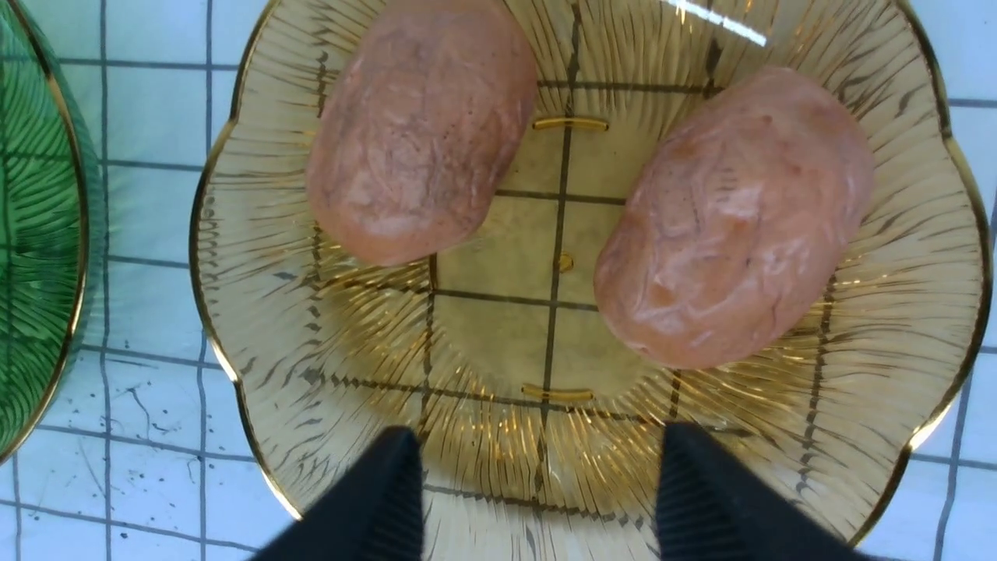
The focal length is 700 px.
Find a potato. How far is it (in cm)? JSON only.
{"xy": [745, 209], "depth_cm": 19.3}
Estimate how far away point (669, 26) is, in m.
0.247
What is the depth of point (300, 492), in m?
0.265
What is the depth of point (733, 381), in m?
0.264
